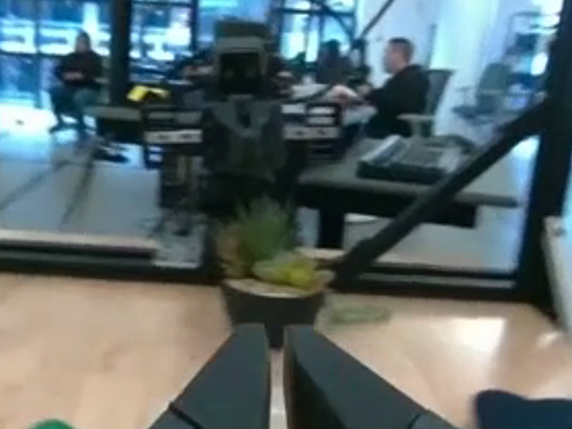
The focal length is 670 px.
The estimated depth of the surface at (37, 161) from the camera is 16.3 feet.
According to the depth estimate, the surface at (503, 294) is 2.6 feet from the camera.
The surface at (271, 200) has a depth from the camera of 2.1 feet.
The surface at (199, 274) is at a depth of 2.5 feet.
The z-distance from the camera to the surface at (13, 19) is 16.0 feet.
